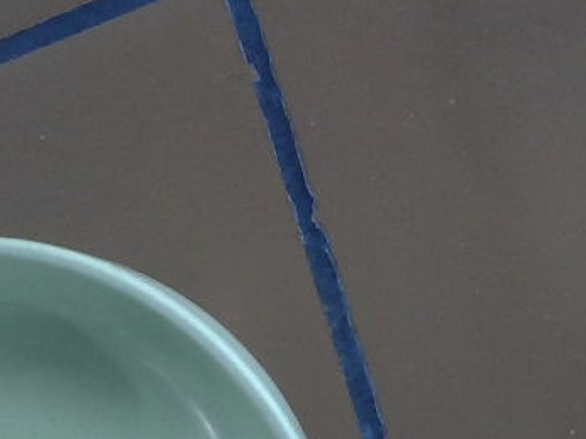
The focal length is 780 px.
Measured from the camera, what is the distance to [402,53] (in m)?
0.279

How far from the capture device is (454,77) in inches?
10.88

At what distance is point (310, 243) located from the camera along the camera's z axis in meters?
0.299

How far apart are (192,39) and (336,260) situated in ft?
0.332

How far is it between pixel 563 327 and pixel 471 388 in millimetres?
40

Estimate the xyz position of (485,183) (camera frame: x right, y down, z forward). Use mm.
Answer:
(68, -13, 279)

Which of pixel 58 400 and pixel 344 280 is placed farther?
pixel 344 280

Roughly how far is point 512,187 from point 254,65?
104mm

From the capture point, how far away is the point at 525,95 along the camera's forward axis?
0.890 feet

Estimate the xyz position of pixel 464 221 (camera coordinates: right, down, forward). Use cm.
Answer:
(6.1, 0.0, 28.3)

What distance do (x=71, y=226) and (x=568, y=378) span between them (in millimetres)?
200

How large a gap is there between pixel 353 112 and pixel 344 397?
0.355 ft

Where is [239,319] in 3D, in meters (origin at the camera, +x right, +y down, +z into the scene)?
(-0.021, 0.039, 0.311)

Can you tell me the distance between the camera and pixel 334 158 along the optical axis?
29.2 cm

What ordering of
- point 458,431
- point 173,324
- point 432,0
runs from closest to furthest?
point 173,324 < point 432,0 < point 458,431

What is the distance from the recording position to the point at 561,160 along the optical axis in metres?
0.272

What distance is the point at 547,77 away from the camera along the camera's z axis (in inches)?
10.57

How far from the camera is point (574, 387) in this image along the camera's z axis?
28.3 cm

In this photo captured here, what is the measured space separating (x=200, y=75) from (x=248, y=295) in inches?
3.46

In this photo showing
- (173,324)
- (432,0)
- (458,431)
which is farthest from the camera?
(458,431)

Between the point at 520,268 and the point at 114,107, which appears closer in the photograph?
the point at 520,268

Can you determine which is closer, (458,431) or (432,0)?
(432,0)

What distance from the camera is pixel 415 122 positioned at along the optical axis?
0.282 m
